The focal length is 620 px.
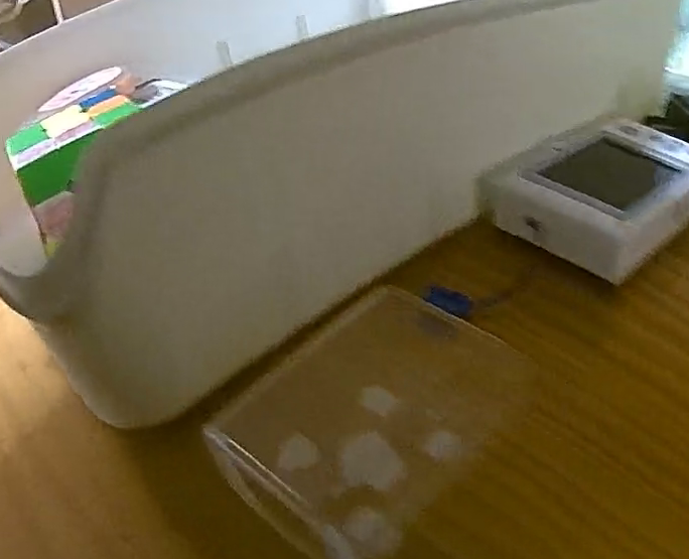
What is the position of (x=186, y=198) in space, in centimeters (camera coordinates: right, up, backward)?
(-3.6, 2.0, -14.0)

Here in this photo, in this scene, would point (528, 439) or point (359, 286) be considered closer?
point (528, 439)

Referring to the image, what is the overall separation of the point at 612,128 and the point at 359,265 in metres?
0.12

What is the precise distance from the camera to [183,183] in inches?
5.39

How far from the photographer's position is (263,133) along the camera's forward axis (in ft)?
0.48

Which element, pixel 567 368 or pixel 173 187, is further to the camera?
pixel 567 368

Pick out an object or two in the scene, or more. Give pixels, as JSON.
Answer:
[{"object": "clear plastic box", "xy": [372, 425]}]

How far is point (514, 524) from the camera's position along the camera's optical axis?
129mm

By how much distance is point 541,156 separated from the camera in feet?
0.71

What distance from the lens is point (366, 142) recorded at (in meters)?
0.17

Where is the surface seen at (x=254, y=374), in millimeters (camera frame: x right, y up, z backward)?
(-27, -27, -180)

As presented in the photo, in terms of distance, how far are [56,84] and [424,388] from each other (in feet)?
0.91

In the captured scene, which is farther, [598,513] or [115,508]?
[115,508]

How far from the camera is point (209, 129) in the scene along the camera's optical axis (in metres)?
0.14

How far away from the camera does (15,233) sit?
293 mm

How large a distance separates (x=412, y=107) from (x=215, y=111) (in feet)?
0.21

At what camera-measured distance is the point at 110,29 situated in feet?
1.05

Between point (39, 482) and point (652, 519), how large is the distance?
167mm
